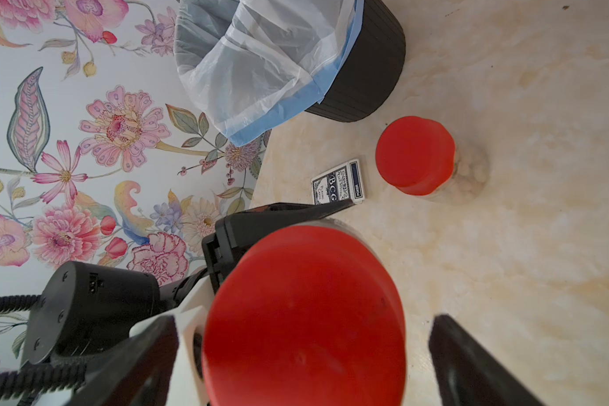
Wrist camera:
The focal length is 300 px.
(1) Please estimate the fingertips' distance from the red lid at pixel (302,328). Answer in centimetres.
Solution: 0.8 cm
